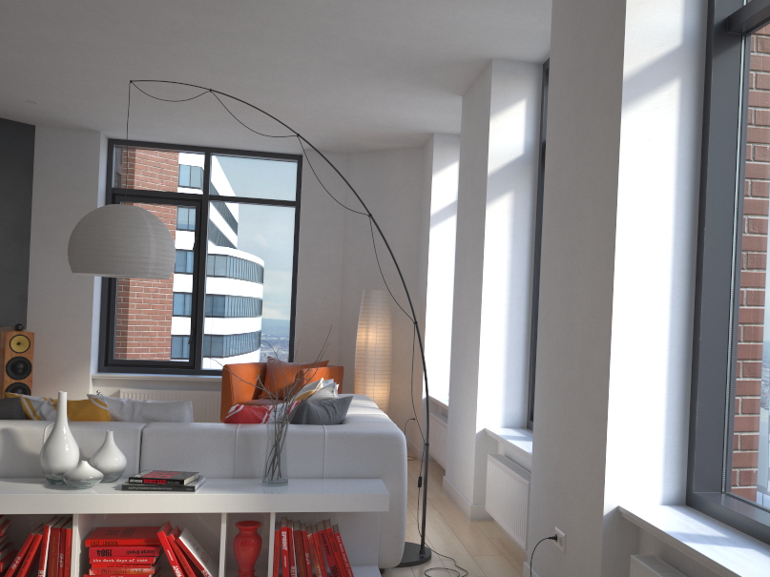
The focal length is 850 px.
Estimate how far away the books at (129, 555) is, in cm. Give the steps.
Opposite edges: (89, 557), (160, 555)
True size ≈ 31.1 cm
Size in the image = √((160 − 89)² + (557 − 555)²) = 71 px
Depth = focal length × true size / size in the image = 850 × 31.1 / 71 = 372.3 cm
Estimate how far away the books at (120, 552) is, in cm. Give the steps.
Opposite edges: (88, 554), (162, 550)
True size ≈ 32.2 cm
Size in the image = √((162 − 88)² + (554 − 550)²) = 74 px
Depth = focal length × true size / size in the image = 850 × 32.2 / 74 = 369.9 cm
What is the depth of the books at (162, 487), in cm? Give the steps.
Opposite edges: (122, 489), (204, 481)
True size ≈ 36.5 cm
Size in the image = √((204 − 122)² + (489 − 481)²) = 82 px
Depth = focal length × true size / size in the image = 850 × 36.5 / 82 = 378.4 cm
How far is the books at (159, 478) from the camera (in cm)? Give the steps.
Opposite edges: (130, 476), (197, 479)
True size ≈ 29.8 cm
Size in the image = √((197 − 130)² + (479 − 476)²) = 67 px
Depth = focal length × true size / size in the image = 850 × 29.8 / 67 = 378.1 cm
